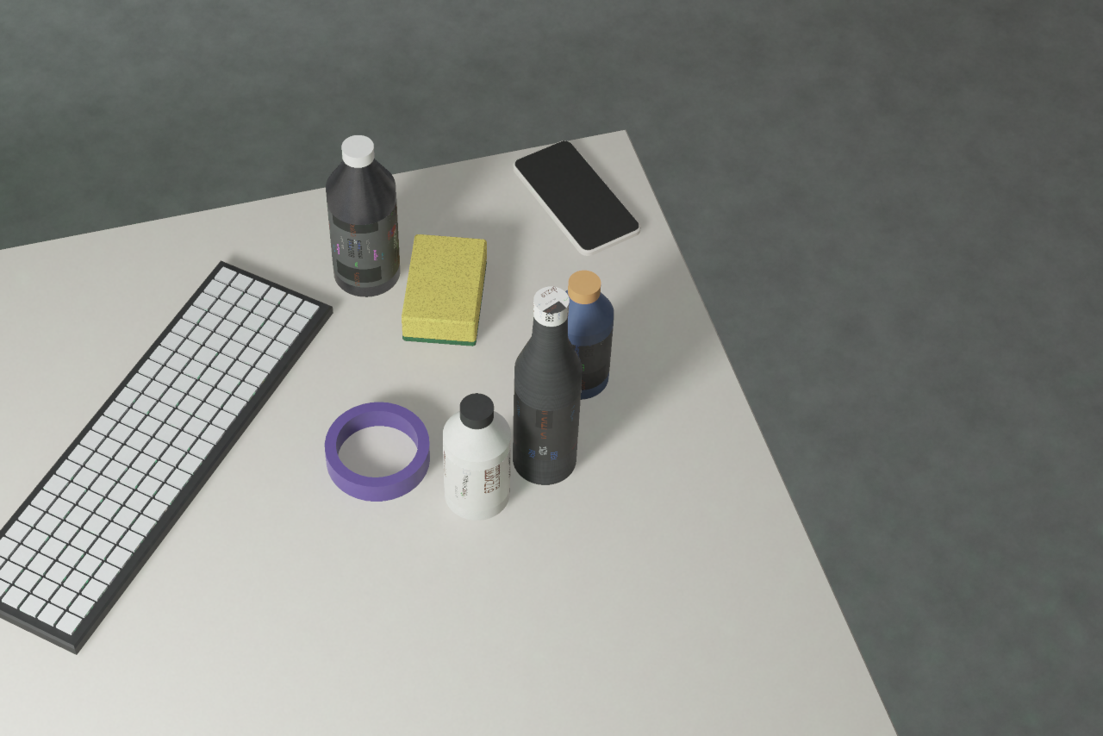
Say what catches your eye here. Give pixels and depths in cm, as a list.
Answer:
- bottle (476, 459): 165.6 cm

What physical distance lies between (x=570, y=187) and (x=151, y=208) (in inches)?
44.45

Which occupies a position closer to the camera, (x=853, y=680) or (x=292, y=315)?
(x=853, y=680)

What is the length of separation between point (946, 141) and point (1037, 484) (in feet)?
2.21

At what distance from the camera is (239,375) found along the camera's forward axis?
1.80 meters

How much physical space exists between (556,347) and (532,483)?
186mm

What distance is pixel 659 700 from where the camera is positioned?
1620 millimetres

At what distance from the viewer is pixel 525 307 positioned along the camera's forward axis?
6.193 feet

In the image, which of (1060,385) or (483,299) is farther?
(1060,385)

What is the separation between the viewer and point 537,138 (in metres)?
3.03

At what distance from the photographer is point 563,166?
2.00m

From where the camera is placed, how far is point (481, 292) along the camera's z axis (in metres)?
1.87

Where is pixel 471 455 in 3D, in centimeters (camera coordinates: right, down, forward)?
(-7.0, 7.7, 165.4)

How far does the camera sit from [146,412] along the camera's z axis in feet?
5.82

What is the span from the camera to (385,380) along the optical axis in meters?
1.83

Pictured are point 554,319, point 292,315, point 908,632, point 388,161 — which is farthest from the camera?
point 388,161

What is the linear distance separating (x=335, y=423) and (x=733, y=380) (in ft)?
1.27

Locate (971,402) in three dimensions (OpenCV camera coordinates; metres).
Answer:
(0.606, 0.049, 2.723)
